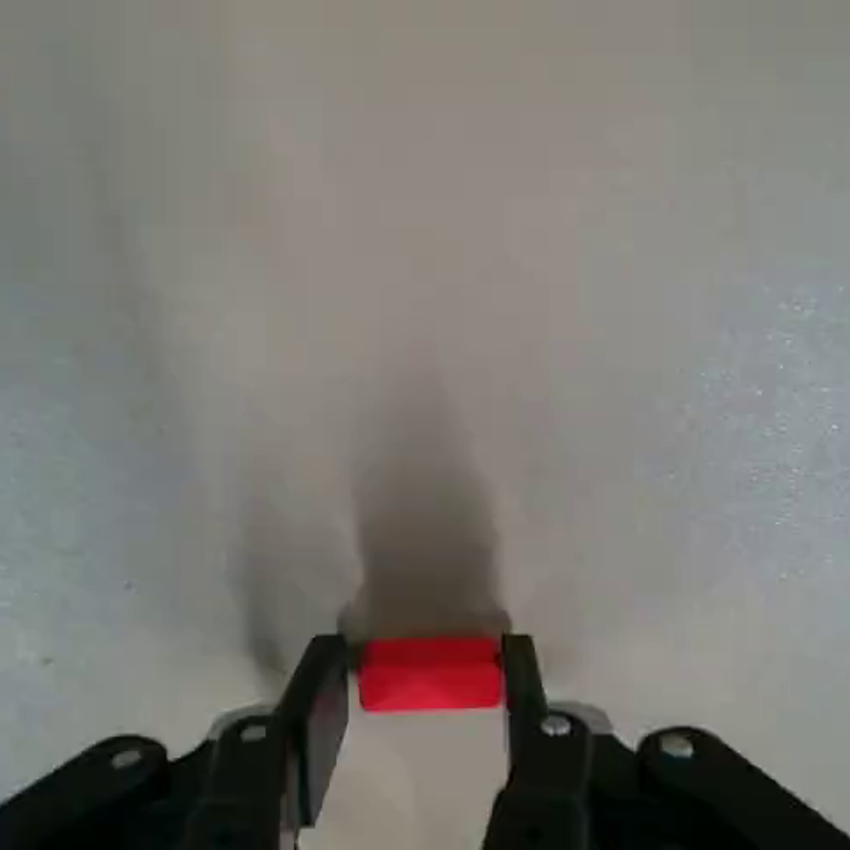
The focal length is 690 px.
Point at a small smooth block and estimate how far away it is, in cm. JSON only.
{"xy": [429, 675], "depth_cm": 15.1}
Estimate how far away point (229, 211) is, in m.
0.140
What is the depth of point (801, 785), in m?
0.172
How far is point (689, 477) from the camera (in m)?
0.154
